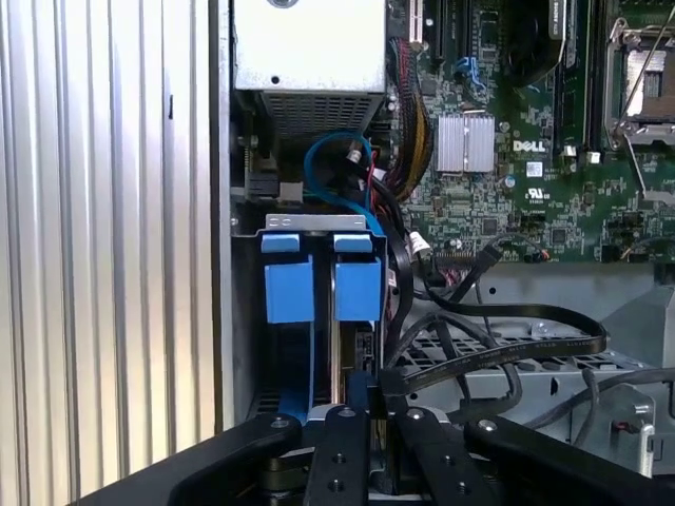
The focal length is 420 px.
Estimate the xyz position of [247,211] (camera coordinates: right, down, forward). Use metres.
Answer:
(-0.045, -0.023, 0.207)

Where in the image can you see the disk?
[355, 291]

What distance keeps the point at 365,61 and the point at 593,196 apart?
25.1 cm

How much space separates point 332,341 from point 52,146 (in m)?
0.28

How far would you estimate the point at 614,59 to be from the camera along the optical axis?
0.32m

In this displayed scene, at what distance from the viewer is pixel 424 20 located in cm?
30.9

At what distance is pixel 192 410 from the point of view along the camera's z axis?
342mm

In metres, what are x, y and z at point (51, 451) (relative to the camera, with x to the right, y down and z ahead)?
(-0.233, 0.157, 0.334)

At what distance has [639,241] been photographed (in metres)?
0.33

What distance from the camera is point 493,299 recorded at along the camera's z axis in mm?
347

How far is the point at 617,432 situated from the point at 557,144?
0.21m

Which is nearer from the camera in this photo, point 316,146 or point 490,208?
point 316,146

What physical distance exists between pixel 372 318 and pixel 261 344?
4.75 inches

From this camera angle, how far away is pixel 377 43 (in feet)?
0.56

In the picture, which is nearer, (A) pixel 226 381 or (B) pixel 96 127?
(A) pixel 226 381

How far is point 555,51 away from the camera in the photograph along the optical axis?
0.25 meters

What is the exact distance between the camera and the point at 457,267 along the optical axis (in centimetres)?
32.3

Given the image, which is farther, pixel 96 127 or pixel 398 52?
pixel 96 127
